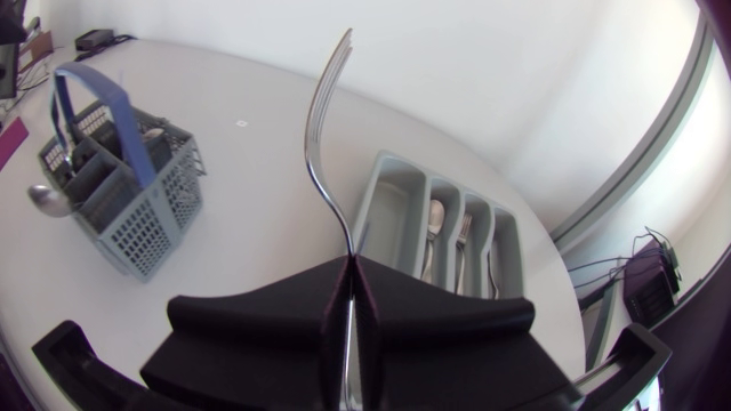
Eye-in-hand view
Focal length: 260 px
depth of the spot at pixel [186, 220]	0.28 meters
range to the spot at pixel [281, 240]	0.32 meters
depth reading for the spot at pixel [546, 222]	0.77 meters
Distance (the spot at pixel [281, 240], the spot at pixel [422, 159])	0.34 meters
